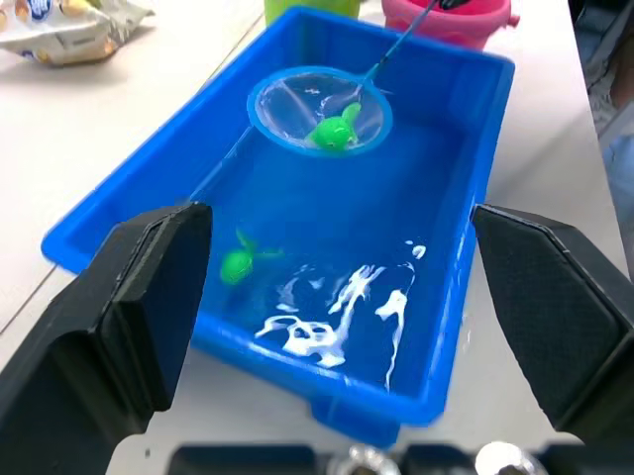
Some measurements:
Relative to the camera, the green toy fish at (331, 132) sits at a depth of 212 mm.
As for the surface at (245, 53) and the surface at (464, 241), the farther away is the surface at (245, 53).
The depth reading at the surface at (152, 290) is 61 mm.
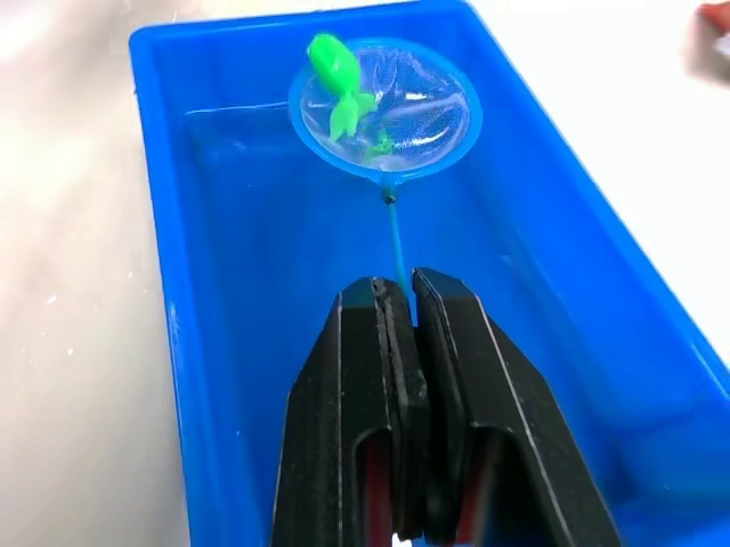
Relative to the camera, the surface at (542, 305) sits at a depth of 217 mm.
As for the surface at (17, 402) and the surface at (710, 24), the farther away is the surface at (710, 24).
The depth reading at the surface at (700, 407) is 156 mm.
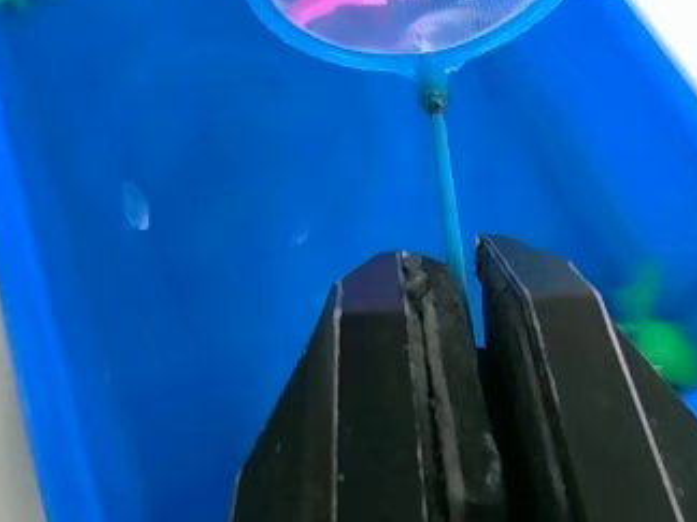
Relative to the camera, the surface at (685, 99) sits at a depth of 208 mm.
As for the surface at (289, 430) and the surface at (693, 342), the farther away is the surface at (693, 342).
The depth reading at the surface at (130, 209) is 244 mm.
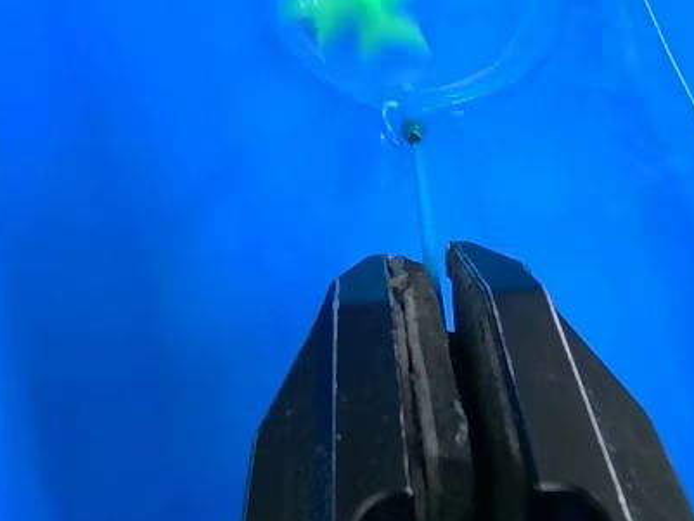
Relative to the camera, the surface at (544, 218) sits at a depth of 151 mm.
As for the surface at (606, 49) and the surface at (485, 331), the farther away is the surface at (606, 49).
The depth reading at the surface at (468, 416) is 69 mm.
